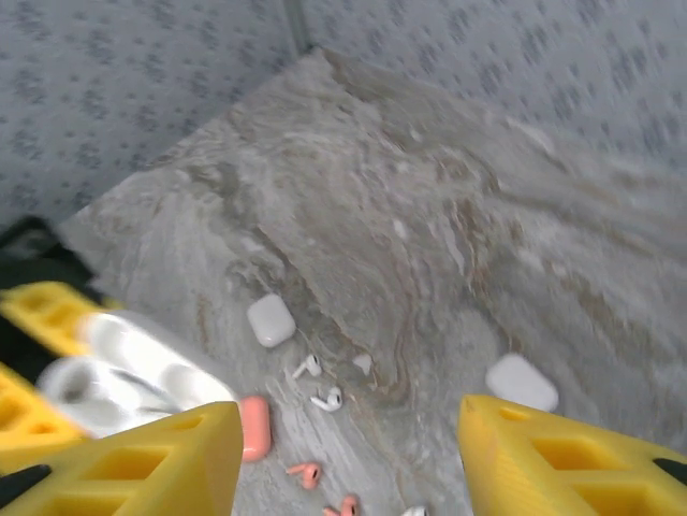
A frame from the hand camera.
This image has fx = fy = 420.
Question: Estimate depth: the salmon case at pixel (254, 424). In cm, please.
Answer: 39.7 cm

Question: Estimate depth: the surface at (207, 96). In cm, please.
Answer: 79.9 cm

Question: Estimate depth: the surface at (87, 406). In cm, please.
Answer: 14.5 cm

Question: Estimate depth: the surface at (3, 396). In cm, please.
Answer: 14.5 cm

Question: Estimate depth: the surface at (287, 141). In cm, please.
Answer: 67.5 cm

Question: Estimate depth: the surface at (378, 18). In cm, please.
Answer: 69.9 cm

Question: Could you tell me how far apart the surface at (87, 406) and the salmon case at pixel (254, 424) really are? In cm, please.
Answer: 27.3 cm

